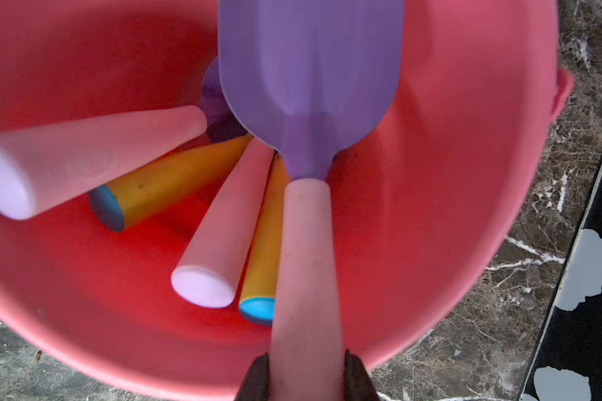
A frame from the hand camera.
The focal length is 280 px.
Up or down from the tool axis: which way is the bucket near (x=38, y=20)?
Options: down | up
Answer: up
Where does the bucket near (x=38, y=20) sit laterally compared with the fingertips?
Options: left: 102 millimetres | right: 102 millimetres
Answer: left: 102 millimetres
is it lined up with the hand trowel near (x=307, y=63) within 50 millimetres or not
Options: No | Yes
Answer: No
